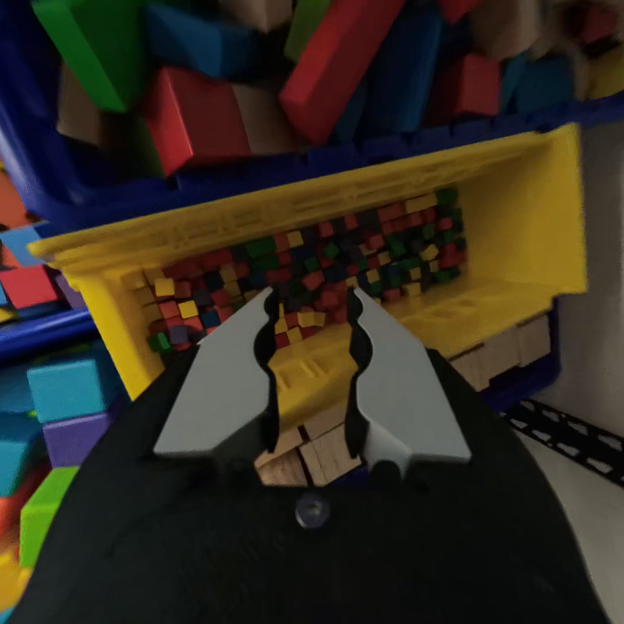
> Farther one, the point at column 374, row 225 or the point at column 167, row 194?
The point at column 374, row 225 is more distant.
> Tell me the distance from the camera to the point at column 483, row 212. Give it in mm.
That's 232 millimeters.
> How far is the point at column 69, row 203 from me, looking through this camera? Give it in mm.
About 112 millimeters from the camera.
